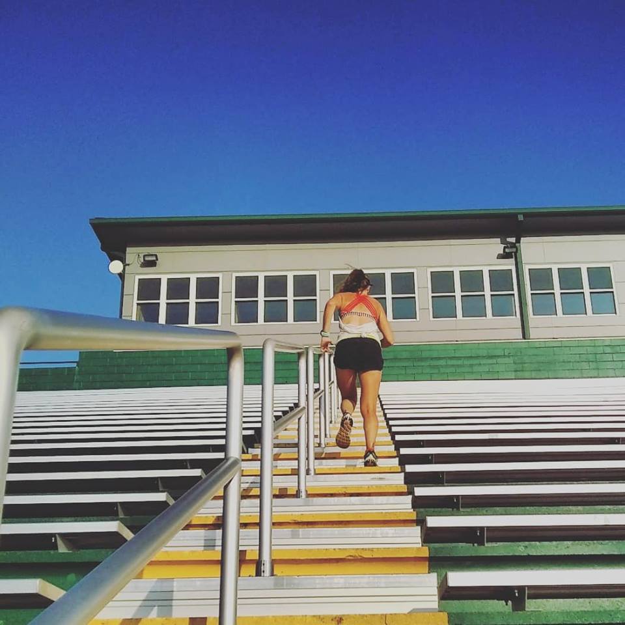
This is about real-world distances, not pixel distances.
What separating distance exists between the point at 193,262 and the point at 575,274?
877 centimetres

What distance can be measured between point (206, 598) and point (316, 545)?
0.80 m

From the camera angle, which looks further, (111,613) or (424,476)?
(424,476)

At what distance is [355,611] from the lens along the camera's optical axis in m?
2.62

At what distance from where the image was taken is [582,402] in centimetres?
776

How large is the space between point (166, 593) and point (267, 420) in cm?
91

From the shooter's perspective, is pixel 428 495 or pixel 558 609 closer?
pixel 558 609

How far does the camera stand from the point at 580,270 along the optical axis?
15055 millimetres

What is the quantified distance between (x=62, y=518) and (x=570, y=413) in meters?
4.85

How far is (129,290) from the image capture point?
15133 millimetres

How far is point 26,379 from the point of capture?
42.7 ft

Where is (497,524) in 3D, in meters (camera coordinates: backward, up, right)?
(-3.22, -1.03, 0.90)

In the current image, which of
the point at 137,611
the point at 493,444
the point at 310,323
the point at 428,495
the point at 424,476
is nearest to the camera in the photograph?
the point at 137,611

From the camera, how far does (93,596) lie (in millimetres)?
1011

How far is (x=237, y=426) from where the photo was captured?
2.15 m

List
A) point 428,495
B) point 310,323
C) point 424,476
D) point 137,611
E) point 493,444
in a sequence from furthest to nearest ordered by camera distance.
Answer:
point 310,323 → point 493,444 → point 424,476 → point 428,495 → point 137,611

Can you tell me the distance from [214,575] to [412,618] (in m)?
1.13

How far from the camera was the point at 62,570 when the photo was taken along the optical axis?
330cm

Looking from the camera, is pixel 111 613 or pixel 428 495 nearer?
pixel 111 613

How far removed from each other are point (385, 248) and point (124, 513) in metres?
11.7

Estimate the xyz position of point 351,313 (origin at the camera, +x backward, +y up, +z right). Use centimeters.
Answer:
(-533, -1, 32)

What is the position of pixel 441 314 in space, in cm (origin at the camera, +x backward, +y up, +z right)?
(-1500, -4, 294)

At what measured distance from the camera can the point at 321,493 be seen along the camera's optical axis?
4254 mm
